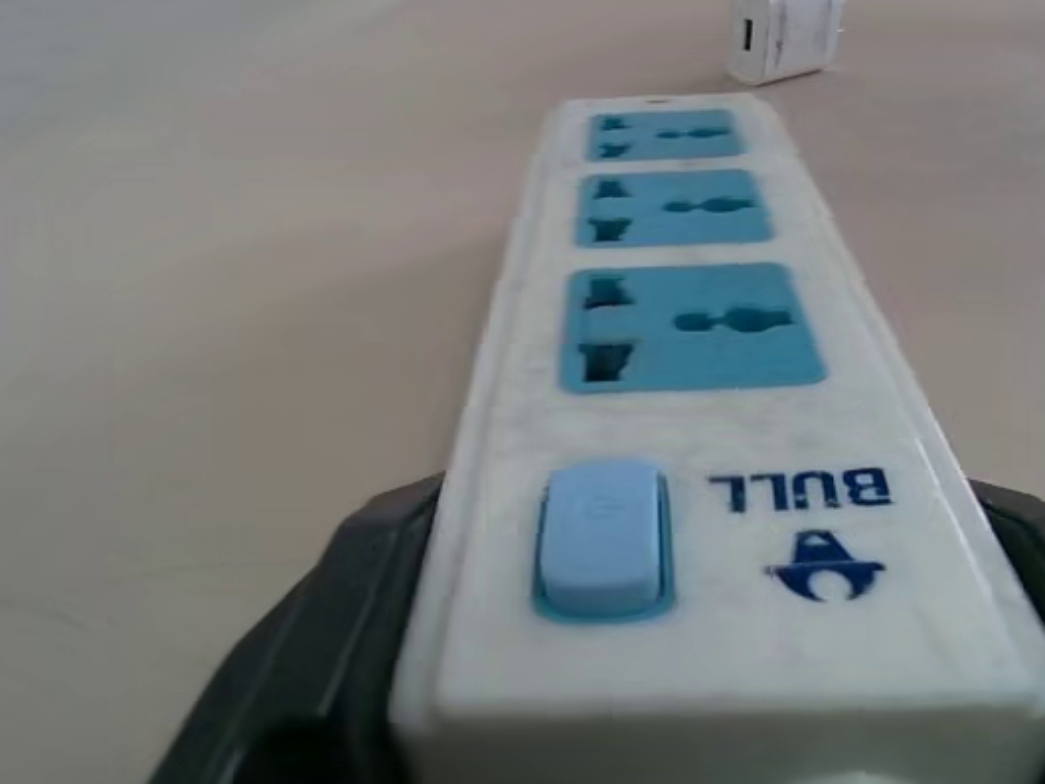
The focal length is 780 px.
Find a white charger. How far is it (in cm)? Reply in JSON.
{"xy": [785, 18], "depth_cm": 26.0}
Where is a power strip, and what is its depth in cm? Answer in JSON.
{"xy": [723, 634], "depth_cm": 6.5}
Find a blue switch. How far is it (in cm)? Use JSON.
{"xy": [605, 508], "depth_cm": 7.2}
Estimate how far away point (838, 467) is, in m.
0.078
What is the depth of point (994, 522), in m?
0.076
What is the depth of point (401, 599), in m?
0.069
